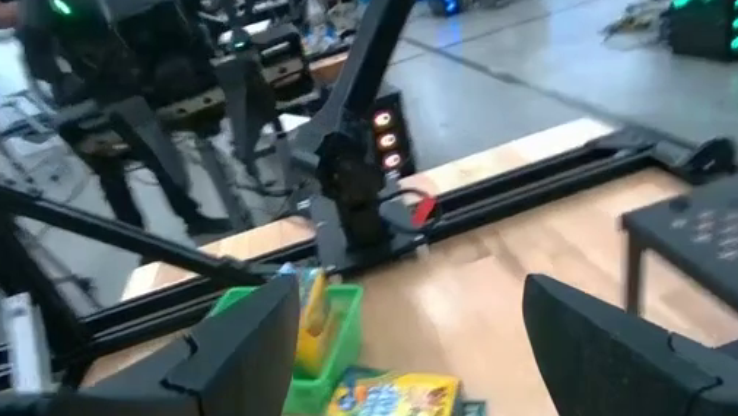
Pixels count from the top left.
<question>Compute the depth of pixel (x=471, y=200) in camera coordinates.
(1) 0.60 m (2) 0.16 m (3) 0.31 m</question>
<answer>(1) 0.60 m</answer>
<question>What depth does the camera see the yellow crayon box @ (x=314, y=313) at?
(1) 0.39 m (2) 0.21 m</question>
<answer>(1) 0.39 m</answer>
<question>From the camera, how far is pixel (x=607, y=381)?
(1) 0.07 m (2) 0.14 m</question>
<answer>(1) 0.07 m</answer>
